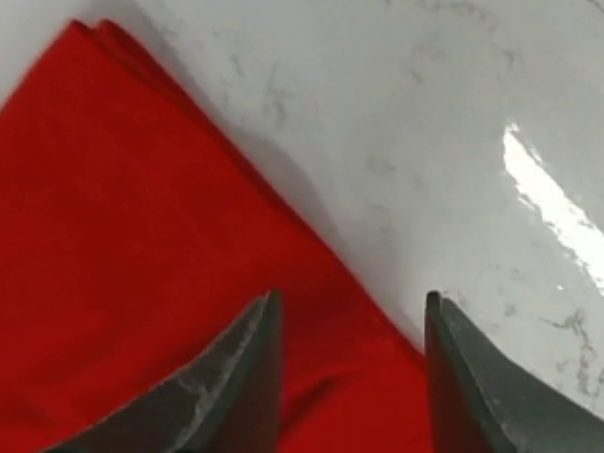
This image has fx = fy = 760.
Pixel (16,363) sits 21.5 centimetres from the camera.
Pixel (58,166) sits 19.9 centimetres from the camera.
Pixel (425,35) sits 18.1 centimetres from the camera.
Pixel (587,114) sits 17.9 centimetres from the camera.
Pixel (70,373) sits 21.3 centimetres from the camera.
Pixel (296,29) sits 18.6 centimetres from the camera.
